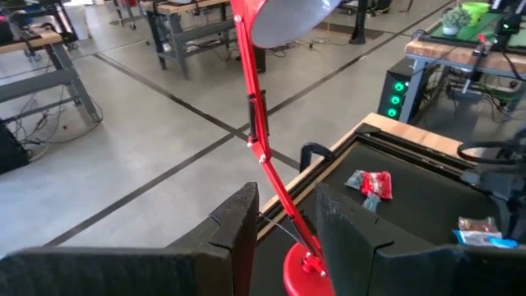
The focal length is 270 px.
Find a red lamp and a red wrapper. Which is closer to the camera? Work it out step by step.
Red lamp: pixel (273, 21), depth ≈ 28.6 cm
Red wrapper: pixel (375, 183), depth ≈ 65.6 cm
Compare the depths: 28.6 < 65.6
Closer: red lamp
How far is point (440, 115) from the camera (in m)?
2.259
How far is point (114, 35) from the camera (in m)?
5.263
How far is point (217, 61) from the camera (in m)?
3.938
